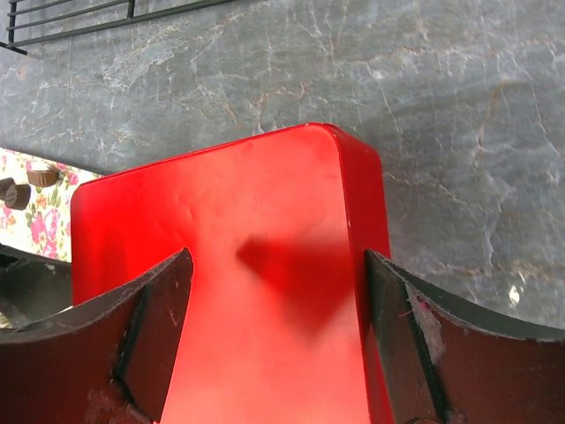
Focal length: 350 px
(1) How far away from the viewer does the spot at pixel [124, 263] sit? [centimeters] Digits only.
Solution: 20.1
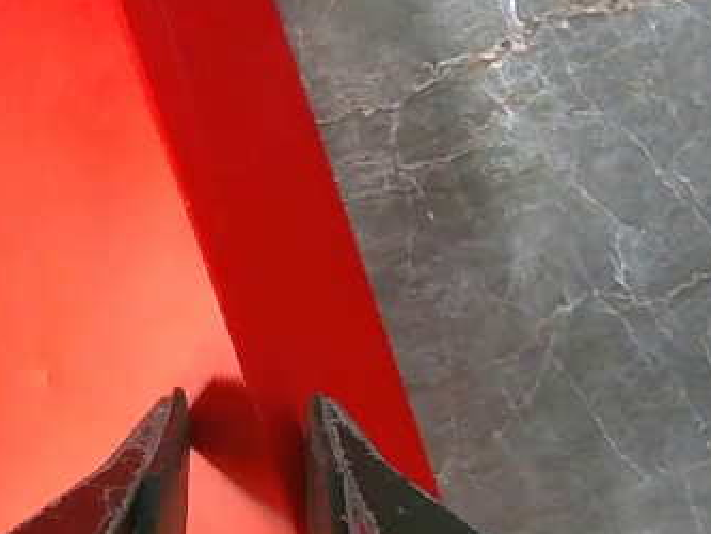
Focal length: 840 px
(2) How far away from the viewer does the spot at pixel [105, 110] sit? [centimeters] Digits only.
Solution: 14.9
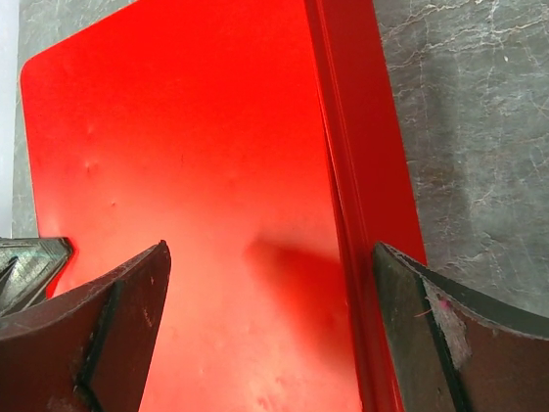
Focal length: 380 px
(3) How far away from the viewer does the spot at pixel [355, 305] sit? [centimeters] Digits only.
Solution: 14.2
